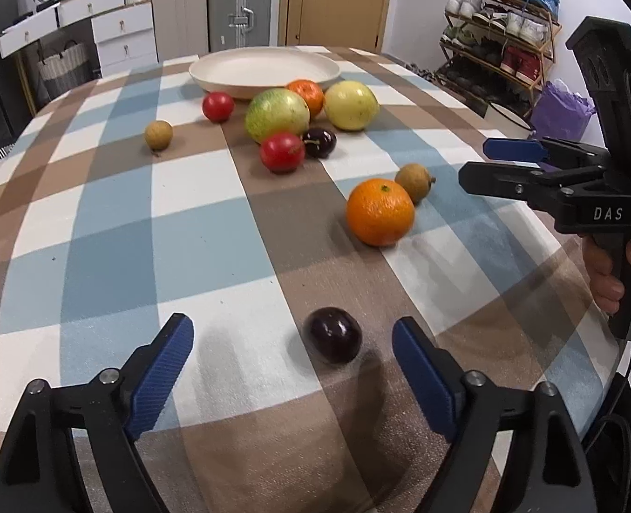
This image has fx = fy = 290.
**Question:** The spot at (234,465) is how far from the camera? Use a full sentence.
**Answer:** The z-distance from the camera to the spot at (234,465) is 9.3 cm.

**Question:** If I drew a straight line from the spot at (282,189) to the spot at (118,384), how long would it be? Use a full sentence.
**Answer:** The actual distance between the spot at (282,189) and the spot at (118,384) is close to 15.9 cm.

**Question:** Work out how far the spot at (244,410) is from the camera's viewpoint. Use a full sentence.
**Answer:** The distance from the camera to the spot at (244,410) is 10.8 cm.

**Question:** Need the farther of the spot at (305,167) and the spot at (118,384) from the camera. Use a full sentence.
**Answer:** In terms of distance to the camera, between the spot at (305,167) and the spot at (118,384) the larger belongs to the spot at (305,167).

